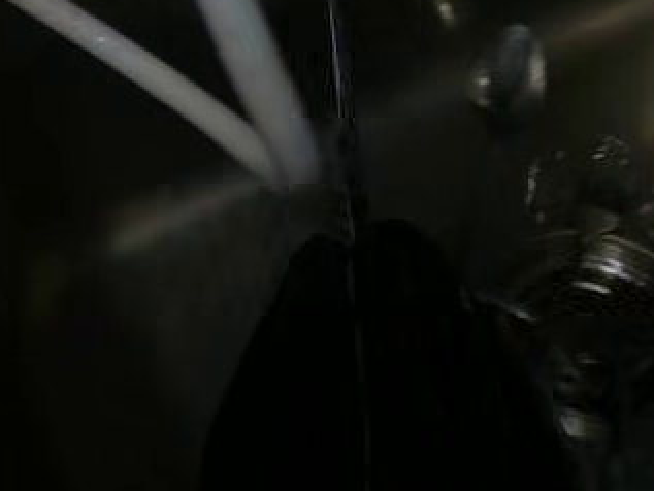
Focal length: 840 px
Tell which is farther away: the point at x=137, y=376 or the point at x=407, y=133.
1) the point at x=137, y=376 2) the point at x=407, y=133
2) the point at x=407, y=133
Tell which is farther away: the point at x=543, y=42 or the point at x=178, y=349.
1) the point at x=543, y=42 2) the point at x=178, y=349
1) the point at x=543, y=42
Tell which is farther away: the point at x=417, y=151 or the point at x=574, y=421.
1) the point at x=417, y=151 2) the point at x=574, y=421
1) the point at x=417, y=151
